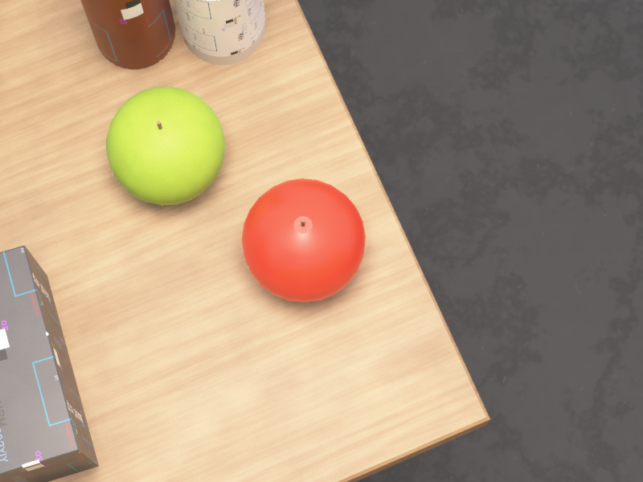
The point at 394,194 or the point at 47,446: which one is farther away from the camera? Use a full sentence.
When the point at 394,194 and the point at 47,446 are compared by camera distance, the farther is the point at 394,194.
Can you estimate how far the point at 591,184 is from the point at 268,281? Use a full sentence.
The actual distance between the point at 268,281 and the point at 591,184 is close to 92.7 centimeters.
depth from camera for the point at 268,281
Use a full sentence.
The camera sees the point at 268,281 at a depth of 90.6 centimeters.
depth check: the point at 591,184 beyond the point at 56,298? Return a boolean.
true
